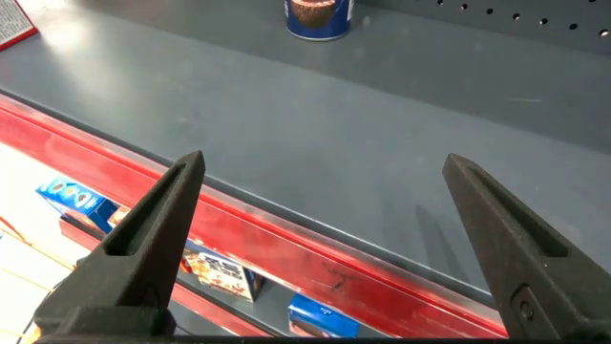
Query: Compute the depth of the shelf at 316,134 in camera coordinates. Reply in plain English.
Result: Around 22.7 centimetres.
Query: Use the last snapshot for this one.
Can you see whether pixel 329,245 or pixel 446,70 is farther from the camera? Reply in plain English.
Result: My answer is pixel 446,70.
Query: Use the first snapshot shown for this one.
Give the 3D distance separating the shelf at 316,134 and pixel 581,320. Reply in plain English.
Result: I'd say 18.0 centimetres.
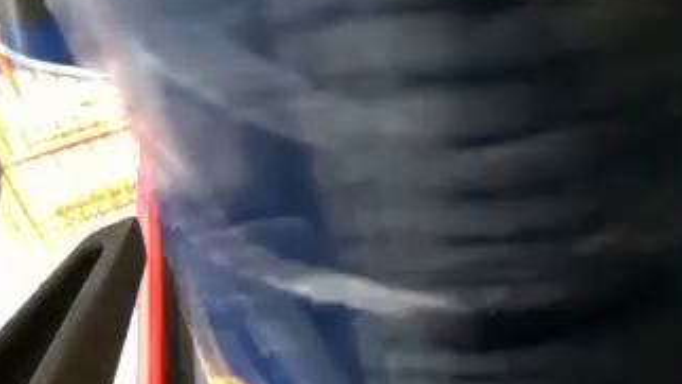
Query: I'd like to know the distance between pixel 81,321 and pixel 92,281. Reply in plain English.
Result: It's about 0.9 centimetres.
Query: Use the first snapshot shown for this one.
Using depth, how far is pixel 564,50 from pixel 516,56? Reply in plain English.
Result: My estimate is 5.6 centimetres.
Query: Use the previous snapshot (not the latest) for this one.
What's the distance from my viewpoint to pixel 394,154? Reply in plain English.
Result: The camera is 21.6 centimetres from pixel 394,154.
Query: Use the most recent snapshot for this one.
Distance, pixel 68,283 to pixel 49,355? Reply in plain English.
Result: It's about 1.6 centimetres.
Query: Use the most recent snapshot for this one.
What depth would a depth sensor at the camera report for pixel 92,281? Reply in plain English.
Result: Pixel 92,281 sits about 10.1 centimetres away.
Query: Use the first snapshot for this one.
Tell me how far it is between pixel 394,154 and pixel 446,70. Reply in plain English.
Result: Best guess: 12.0 centimetres.
